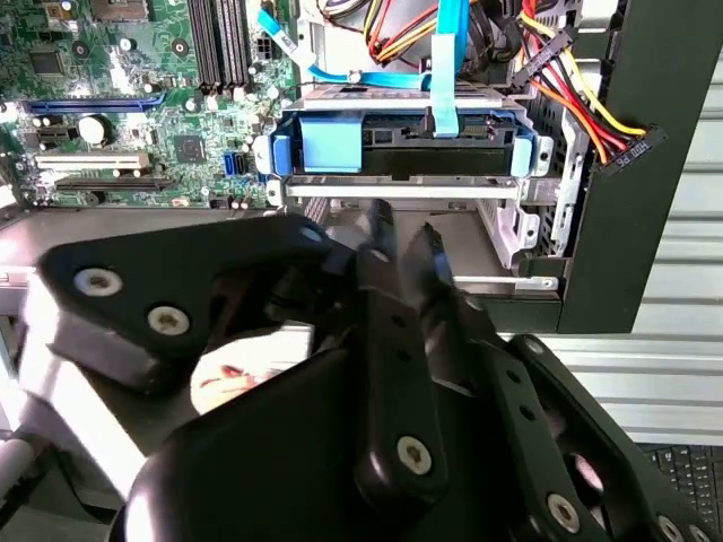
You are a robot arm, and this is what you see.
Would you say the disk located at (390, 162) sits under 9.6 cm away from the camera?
no
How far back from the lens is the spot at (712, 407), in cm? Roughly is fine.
The camera is 44 cm from the spot at (712, 407).
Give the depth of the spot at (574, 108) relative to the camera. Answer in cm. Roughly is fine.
Approximately 17 cm.
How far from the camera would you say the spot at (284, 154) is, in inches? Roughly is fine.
Maybe 8 in.
